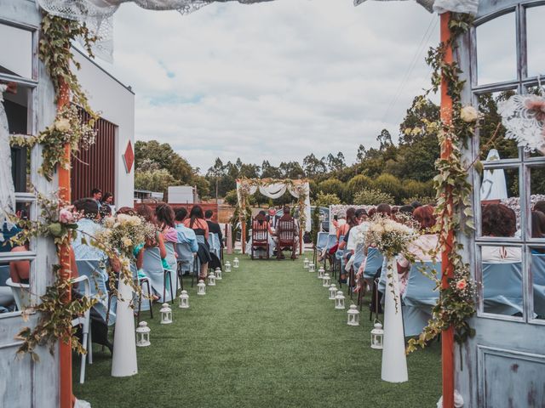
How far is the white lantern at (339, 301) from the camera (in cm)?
635.2
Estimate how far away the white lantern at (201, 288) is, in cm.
747.3
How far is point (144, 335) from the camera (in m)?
4.570
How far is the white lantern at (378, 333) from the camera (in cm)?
446.9
